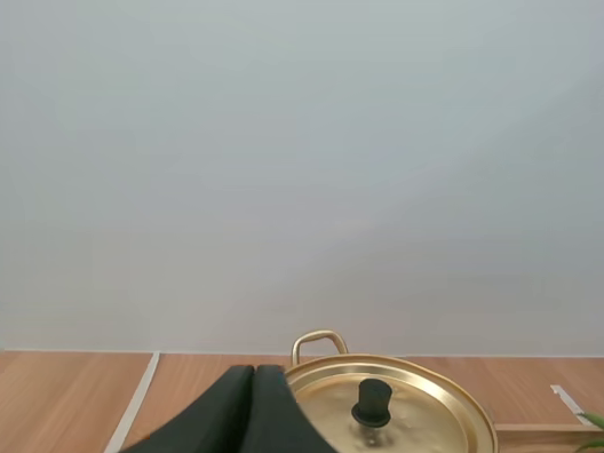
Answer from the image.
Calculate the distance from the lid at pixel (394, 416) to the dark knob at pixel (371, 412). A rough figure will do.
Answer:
roughly 1 inch
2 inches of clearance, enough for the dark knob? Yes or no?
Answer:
yes
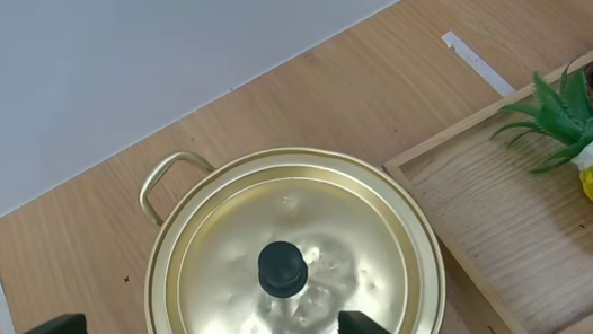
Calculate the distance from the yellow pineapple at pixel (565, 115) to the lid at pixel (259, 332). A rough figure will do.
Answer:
roughly 9 inches
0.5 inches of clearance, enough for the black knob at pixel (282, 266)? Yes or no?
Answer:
no
